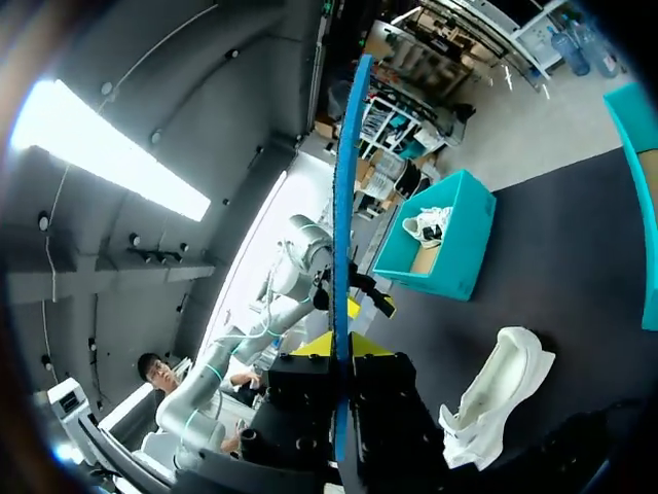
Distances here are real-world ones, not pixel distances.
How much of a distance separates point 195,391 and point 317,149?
207.33 inches

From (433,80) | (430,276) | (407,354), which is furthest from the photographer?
(433,80)

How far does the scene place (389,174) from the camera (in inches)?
108.49

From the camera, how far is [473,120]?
2292 mm

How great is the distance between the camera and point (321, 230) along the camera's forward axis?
0.51 m

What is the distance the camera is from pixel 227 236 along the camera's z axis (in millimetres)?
4463

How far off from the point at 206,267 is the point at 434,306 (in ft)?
15.22

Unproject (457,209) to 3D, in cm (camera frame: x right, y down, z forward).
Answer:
(26.0, -10.1, 43.9)

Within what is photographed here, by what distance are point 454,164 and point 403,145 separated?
4.639 ft

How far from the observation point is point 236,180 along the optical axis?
4.25m

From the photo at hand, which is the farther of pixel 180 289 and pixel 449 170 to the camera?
pixel 180 289

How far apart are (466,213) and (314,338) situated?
165.0 cm

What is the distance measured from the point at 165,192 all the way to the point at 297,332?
3.70m

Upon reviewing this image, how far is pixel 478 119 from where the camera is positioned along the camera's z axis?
214.3 cm

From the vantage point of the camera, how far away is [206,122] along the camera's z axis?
88.42 inches

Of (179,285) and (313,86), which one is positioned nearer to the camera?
(313,86)

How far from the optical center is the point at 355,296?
4.389 ft

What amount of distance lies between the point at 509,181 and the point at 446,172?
133.9 cm

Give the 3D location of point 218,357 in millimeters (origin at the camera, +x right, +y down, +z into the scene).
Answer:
(-412, 344, 568)

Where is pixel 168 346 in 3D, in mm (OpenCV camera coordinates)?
(-4455, 2360, 3767)

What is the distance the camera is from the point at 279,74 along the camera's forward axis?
2.64 m

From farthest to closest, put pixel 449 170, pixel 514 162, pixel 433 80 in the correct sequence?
1. pixel 433 80
2. pixel 449 170
3. pixel 514 162

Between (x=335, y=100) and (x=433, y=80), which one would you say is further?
(x=433, y=80)
